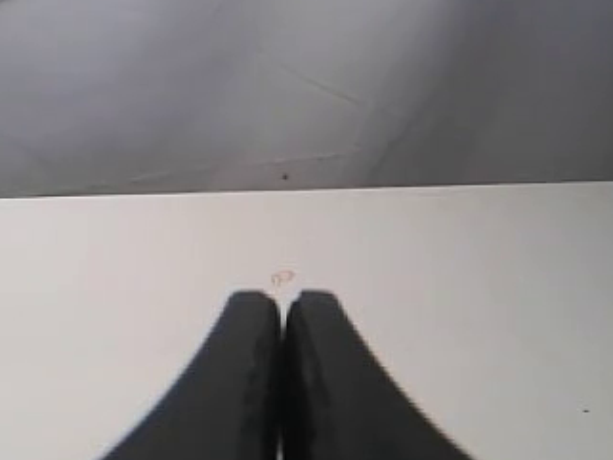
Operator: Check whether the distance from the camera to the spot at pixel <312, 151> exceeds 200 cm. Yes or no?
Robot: No.
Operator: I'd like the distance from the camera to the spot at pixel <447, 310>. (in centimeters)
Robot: 59.1 cm.
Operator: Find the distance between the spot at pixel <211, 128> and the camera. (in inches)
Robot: 41.1 in.
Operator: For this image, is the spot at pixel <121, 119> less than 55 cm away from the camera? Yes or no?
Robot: No.
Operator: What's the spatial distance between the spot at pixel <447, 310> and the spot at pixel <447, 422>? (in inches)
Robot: 4.3 in.
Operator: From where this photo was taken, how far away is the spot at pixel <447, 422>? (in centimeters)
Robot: 49.3 cm.
